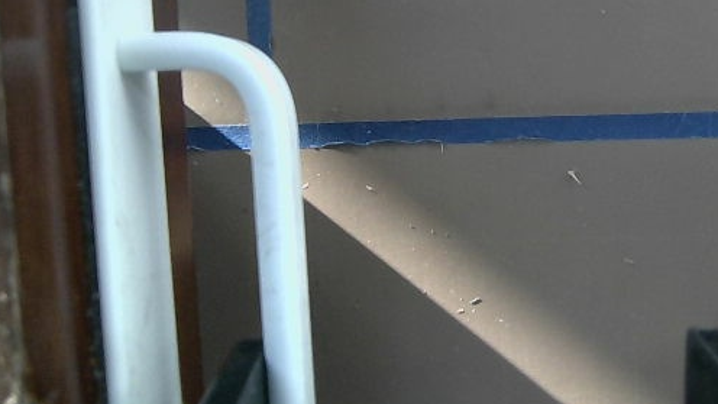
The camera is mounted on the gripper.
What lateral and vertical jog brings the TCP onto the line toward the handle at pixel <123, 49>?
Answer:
Left 6.7 centimeters; up 7.1 centimeters.
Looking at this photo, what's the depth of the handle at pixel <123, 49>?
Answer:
12.2 centimeters.
